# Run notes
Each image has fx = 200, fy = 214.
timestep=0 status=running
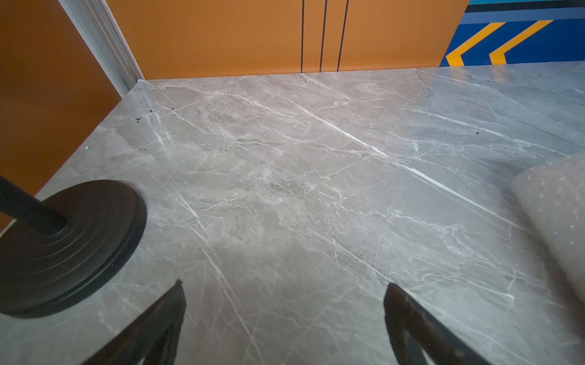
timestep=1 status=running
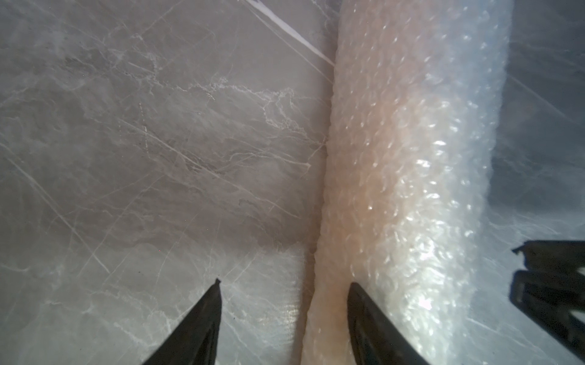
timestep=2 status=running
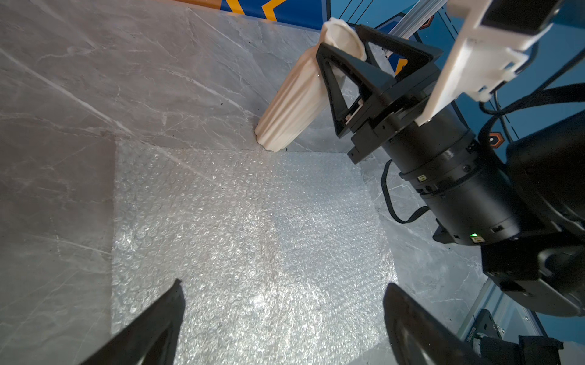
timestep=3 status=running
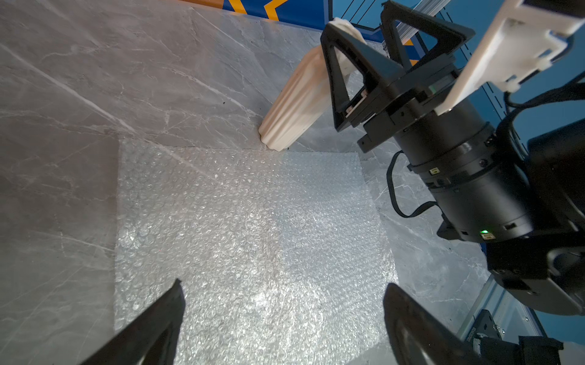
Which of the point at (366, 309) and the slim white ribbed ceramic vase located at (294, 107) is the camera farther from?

The point at (366, 309)

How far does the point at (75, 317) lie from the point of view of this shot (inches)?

7.1 inches

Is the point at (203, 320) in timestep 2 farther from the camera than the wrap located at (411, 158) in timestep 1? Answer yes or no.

Yes

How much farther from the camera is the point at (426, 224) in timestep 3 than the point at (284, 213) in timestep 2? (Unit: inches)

6.4 inches

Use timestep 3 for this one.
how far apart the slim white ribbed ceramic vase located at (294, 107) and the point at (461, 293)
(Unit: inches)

21.0 inches

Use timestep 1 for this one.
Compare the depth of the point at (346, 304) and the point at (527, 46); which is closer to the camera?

The point at (346, 304)

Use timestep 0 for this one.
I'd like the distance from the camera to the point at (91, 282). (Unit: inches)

6.0 inches

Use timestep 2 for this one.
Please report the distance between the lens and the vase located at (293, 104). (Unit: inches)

10.3 inches

